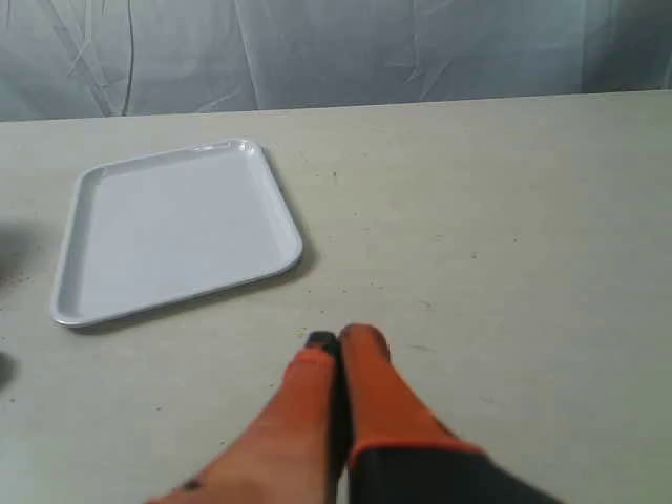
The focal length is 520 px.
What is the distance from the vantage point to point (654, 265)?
1.271ft

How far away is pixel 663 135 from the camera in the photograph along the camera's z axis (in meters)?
0.544

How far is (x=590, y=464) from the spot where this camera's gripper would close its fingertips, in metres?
0.218

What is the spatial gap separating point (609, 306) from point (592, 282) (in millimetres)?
24

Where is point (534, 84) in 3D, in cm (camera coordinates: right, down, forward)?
(28.2, -20.4, 73.4)

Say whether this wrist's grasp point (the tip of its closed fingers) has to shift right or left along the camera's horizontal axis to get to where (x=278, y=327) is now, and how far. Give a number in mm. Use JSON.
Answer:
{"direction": "left", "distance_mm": 41}

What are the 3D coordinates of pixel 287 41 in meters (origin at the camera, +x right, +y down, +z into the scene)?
(-0.067, -0.267, 0.738)

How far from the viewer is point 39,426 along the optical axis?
0.313m

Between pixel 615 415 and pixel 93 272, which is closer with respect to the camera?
pixel 615 415

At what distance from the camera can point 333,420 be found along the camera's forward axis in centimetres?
9.5

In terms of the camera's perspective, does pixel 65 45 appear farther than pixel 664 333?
Yes

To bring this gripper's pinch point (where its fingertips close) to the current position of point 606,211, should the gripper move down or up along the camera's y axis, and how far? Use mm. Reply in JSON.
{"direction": "up", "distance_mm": 49}

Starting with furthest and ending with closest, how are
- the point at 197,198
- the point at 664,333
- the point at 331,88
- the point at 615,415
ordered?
1. the point at 331,88
2. the point at 197,198
3. the point at 664,333
4. the point at 615,415

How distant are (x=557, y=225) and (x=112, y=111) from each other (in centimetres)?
71.5

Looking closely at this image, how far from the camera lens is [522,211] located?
17.89 inches

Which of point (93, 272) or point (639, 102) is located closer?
point (93, 272)

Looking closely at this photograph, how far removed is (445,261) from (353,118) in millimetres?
295

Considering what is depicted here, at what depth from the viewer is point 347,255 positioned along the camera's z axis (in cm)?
42.3

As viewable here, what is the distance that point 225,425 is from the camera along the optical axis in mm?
305

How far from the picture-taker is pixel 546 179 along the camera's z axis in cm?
49.6

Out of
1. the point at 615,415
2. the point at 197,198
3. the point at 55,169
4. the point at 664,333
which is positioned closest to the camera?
the point at 615,415

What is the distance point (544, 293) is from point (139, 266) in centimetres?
31.9

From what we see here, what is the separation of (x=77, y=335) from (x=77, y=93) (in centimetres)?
60.2

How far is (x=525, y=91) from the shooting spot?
74.3 cm

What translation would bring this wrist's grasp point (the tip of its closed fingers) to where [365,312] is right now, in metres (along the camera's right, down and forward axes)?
(0.021, 0.026, 0.249)

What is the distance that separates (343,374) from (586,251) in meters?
0.357

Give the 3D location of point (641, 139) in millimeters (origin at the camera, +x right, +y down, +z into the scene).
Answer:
(319, -94, 544)
